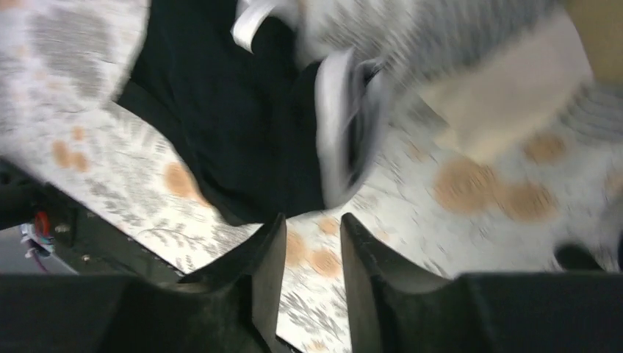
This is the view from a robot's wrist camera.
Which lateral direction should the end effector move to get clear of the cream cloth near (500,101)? Left
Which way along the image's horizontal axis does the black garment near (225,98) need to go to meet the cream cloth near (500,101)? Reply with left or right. Right
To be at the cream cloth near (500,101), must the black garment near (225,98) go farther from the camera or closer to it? Closer
